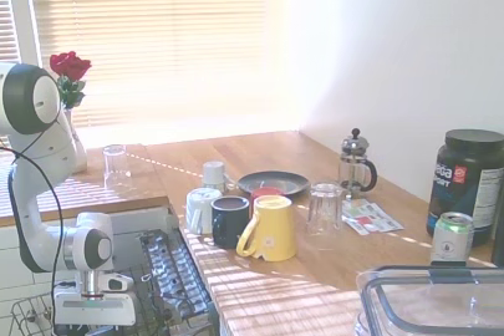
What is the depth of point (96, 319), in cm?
110.4
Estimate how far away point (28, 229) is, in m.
0.985
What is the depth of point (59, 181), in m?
0.887
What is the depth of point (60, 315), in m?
1.117
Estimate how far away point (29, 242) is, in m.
1.000
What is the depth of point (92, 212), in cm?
109.4
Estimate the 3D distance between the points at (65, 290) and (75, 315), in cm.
6.1
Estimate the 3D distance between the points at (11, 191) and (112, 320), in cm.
37.0
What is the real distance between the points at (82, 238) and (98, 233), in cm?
3.9
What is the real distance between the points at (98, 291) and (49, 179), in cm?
32.8
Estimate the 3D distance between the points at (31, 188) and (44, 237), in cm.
14.5
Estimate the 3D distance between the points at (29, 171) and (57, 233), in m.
0.185
